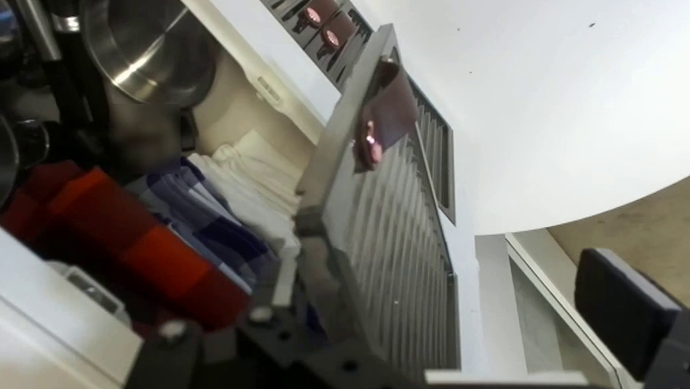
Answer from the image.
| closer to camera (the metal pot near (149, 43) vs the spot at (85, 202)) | the spot at (85, 202) |
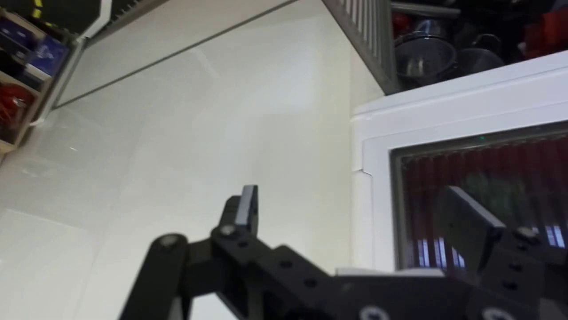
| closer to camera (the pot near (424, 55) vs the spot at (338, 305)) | the spot at (338, 305) |
